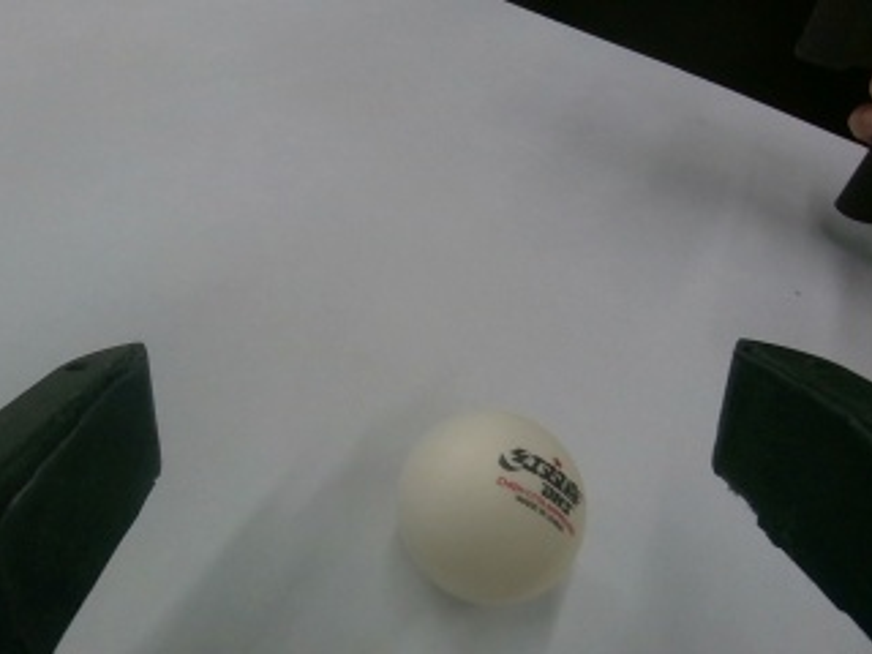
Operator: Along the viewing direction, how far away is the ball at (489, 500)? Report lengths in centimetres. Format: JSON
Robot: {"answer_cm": 11.5}
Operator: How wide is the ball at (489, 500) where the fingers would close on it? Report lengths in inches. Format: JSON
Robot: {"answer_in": 1.5}
